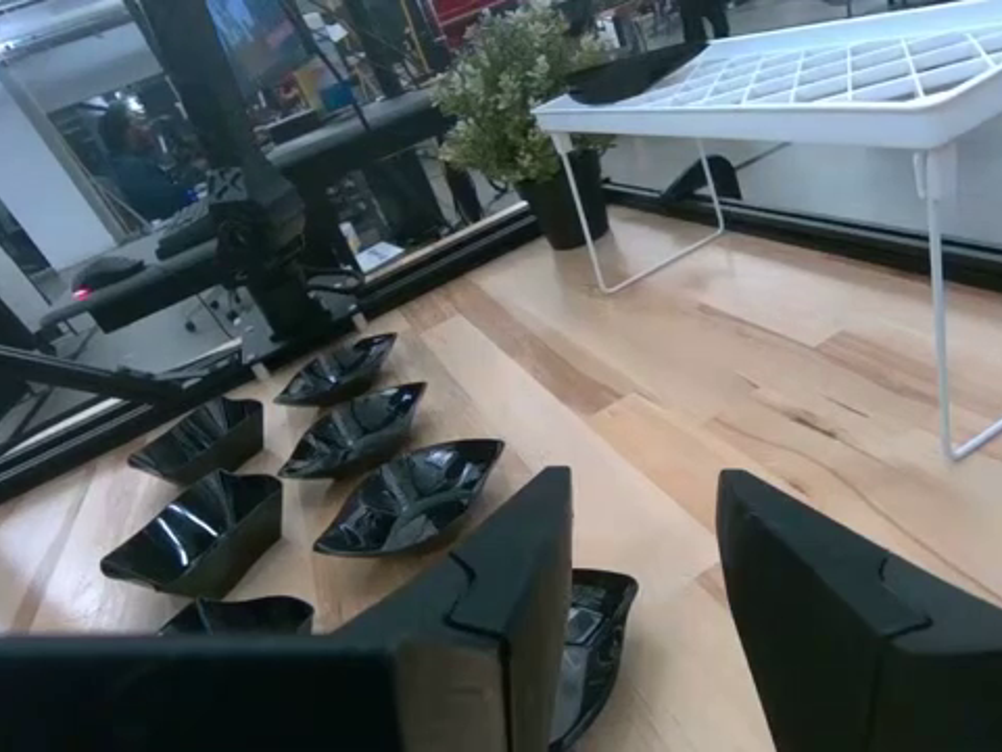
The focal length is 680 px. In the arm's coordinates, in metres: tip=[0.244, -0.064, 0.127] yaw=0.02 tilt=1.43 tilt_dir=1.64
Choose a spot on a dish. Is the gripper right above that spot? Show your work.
Dish: at (406, 508)
Spot straight below the gripper: below the picture
Offset right in the picture ≈ -0.153 m
Offset up in the picture ≈ 0.197 m
Picture right, in the arm's axes = (cos(yaw), sin(yaw)) = (cos(0.02), sin(0.02)) = (1.000, 0.020)
Picture up, in the arm's axes = (-sin(yaw), cos(yaw)) = (-0.020, 1.000)
Move = offset right · picture right + offset up · picture up = -0.153 · (1.000, 0.020) + 0.197 · (-0.020, 1.000) = (-0.157, 0.194) m
New position = tip + move = (0.244, -0.064) + (-0.157, 0.194) = (0.087, 0.130) m
Distance to move = √((-0.157)² + 0.194²) = 0.250 m
Lined up (within 0.02 m)? 0.250 ≥ 0.02, so no
